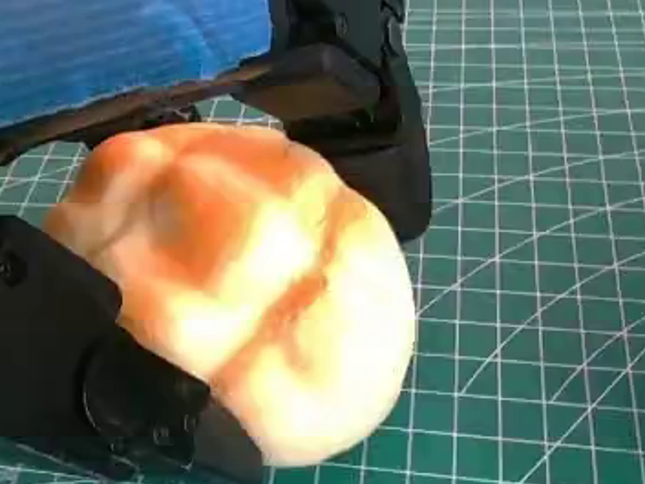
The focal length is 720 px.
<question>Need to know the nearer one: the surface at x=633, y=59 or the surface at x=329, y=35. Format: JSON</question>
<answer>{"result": "surface at x=329, y=35"}</answer>
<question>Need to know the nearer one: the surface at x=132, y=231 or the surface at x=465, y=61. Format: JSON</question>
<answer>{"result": "surface at x=132, y=231"}</answer>
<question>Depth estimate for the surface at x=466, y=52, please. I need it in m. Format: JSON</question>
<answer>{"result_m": 0.248}</answer>
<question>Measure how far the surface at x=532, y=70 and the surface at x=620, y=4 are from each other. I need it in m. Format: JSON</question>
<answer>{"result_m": 0.045}</answer>
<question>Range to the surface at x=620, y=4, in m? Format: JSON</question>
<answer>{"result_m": 0.255}</answer>
